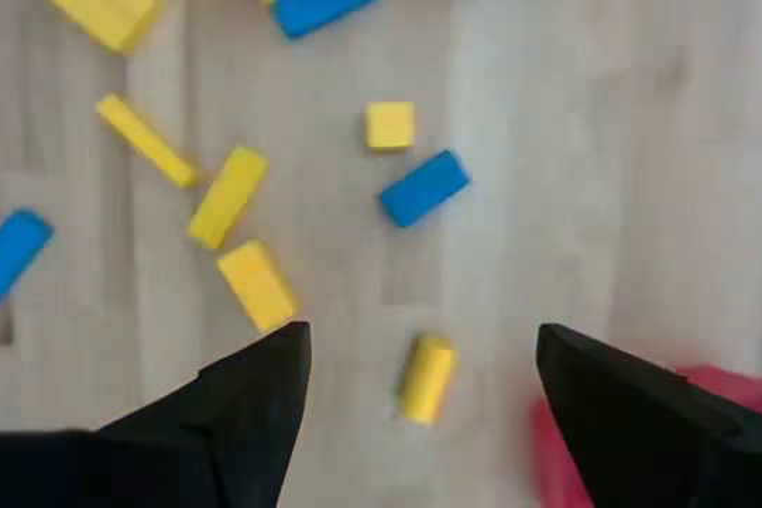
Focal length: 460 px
1. Which way in the image should the blue block seen at (x=4, y=258) be dragged so it ends up nearer the long yellow block seen at (x=233, y=188), left or right?
right
2. Which way would a fan aimed from the blue block seen at (x=4, y=258) at the long yellow block seen at (x=233, y=188) push the air, right or left as seen by the camera?
right
